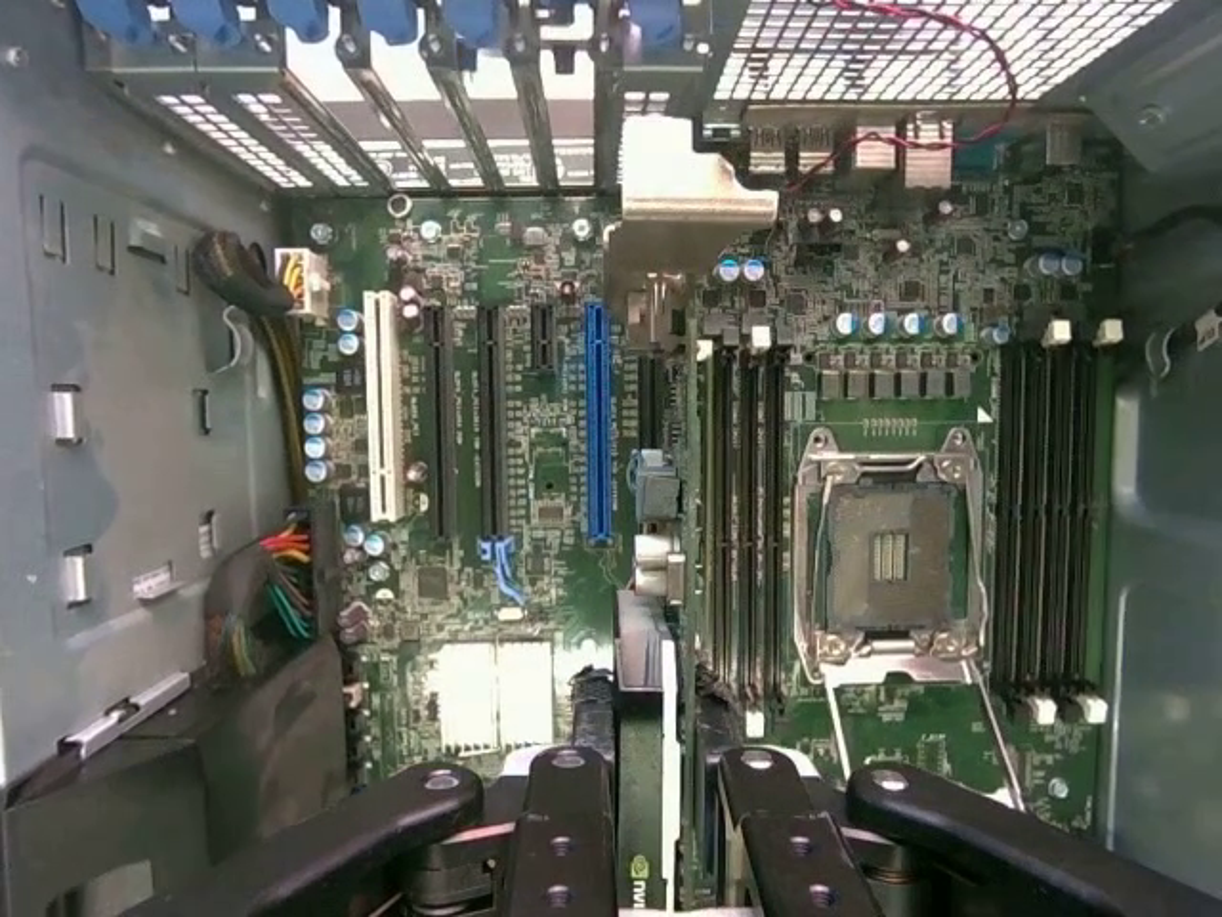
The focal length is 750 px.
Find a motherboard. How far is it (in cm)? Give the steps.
Position in the image: (875, 415)
Opposite edges: (308, 475), (1106, 486)
Span in the image = sqrt((1106 - 308)^2 + (486 - 475)^2) = 798 px
Physical span: about 31.5 cm
Distance = focal length * physical span / span in the image = 750 * 31.5 / 798 = 29.6 cm
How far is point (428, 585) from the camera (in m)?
0.30
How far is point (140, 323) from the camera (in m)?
0.20
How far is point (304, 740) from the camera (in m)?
0.24
